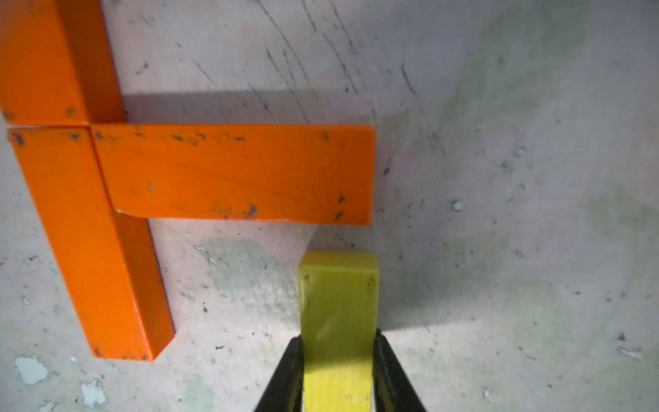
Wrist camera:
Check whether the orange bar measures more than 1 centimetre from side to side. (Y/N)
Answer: Y.
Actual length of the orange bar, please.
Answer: 9.1 centimetres.
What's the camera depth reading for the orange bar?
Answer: 7.5 centimetres.
